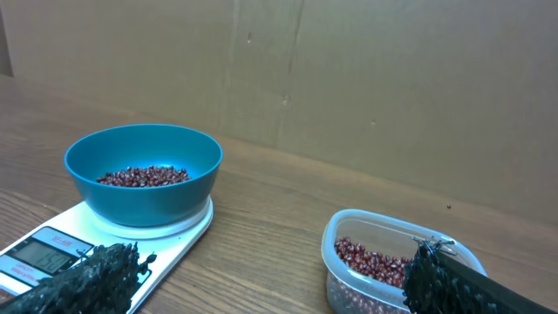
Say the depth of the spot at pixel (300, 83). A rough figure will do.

60 cm

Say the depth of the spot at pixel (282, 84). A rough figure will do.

61 cm

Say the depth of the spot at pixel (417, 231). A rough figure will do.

33 cm

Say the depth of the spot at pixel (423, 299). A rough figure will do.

9 cm

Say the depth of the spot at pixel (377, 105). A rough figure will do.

57 cm

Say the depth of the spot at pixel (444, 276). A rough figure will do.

8 cm

